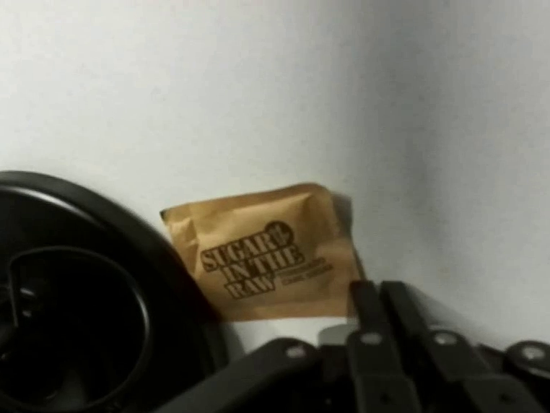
Prompt: the brown sachet at (x=261, y=250) how wide
[millimeters] Leave out the unit.
Response: 59

Prompt: how far the black round lid at (x=73, y=305) from the brown sachet at (x=261, y=250)
[millimeters] Leave out the unit.
Response: 64

Prompt: How far does the camera sit from the black round lid at (x=73, y=305)? [millimeters] Leave out the unit.
Response: 172

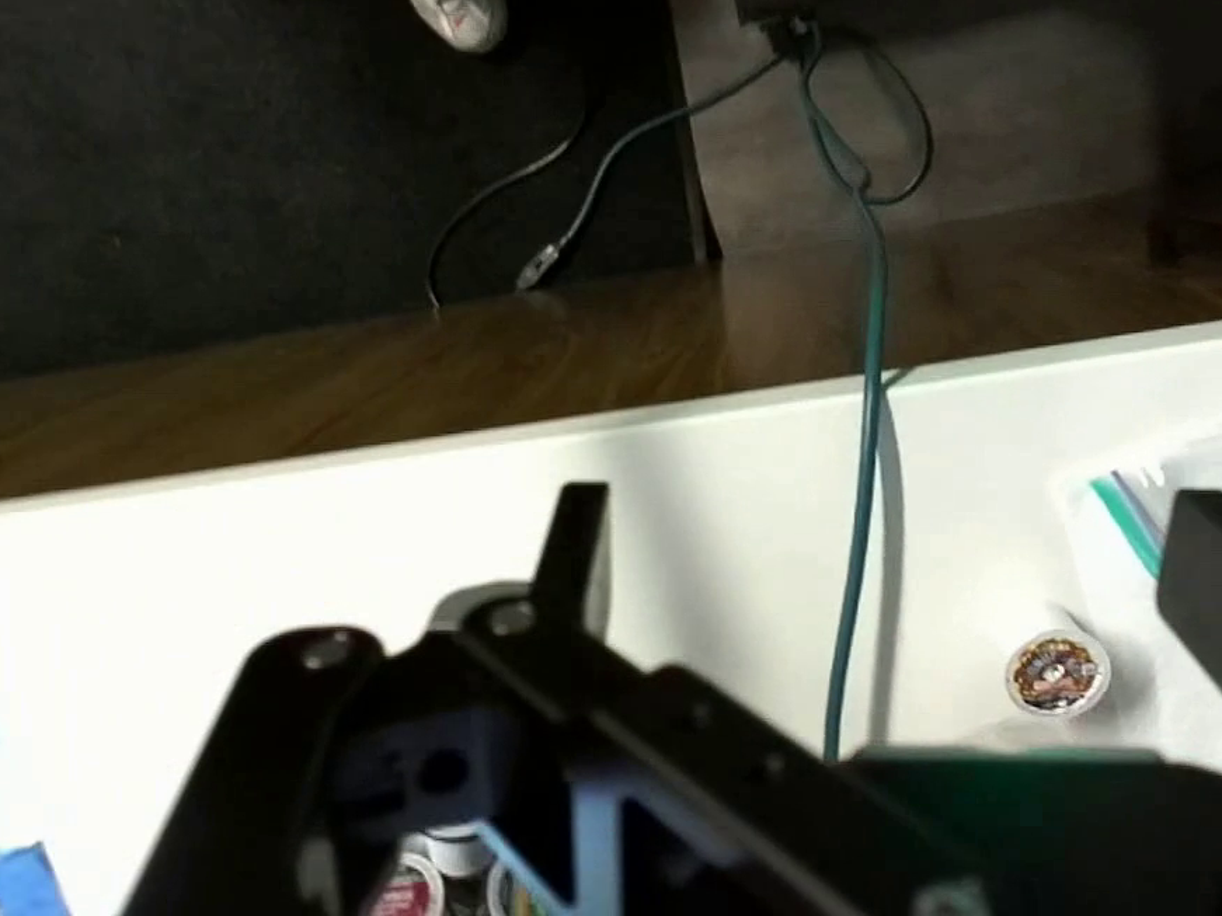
Prompt: the loose pod at (x=1055, y=671) how wide
[millimeters] Leave out the unit.
Response: 49

Prompt: How far does the camera sit from the loose pod at (x=1055, y=671)? [millimeters] Leave out the unit.
Response: 498

